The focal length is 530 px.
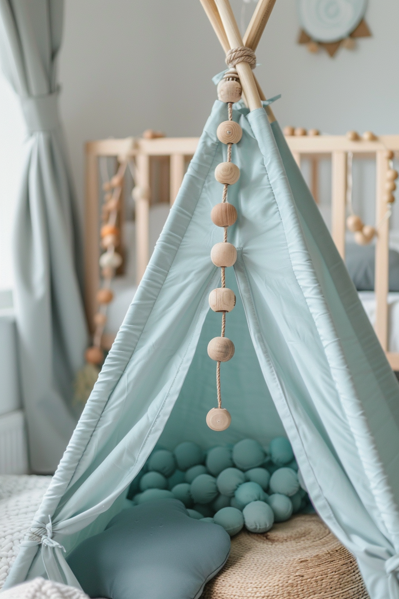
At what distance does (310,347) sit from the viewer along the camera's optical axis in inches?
43.3

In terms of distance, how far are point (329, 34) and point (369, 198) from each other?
0.88m

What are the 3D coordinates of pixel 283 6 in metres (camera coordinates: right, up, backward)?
(0.45, 1.56, -2.80)

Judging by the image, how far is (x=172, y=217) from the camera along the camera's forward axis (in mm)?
1172

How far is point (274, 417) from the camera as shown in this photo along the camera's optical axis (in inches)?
68.2

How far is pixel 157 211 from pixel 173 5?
4.24ft

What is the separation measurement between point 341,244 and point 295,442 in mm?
1006

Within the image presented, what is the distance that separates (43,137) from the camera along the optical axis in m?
2.01

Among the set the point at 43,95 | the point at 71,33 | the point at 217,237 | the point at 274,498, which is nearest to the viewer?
the point at 217,237

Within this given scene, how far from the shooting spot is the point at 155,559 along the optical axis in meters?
1.12

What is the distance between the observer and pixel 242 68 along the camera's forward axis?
1200 mm

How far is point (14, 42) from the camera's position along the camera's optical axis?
188 cm

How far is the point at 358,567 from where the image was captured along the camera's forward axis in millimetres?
1092

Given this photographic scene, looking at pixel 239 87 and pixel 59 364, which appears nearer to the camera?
pixel 239 87

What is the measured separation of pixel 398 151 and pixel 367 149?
12 cm

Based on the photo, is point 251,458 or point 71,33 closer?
point 251,458

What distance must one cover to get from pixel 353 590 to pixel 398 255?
4.28 feet

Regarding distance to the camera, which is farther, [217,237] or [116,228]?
[116,228]

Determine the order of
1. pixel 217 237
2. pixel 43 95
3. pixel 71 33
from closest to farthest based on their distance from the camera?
1. pixel 217 237
2. pixel 43 95
3. pixel 71 33

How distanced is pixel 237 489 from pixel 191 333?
1.88ft

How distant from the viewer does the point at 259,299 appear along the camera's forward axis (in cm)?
117

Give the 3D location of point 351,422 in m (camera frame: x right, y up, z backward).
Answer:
(0.29, -0.24, -1.01)

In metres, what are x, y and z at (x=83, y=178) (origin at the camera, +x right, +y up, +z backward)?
(-0.55, 0.58, -2.51)
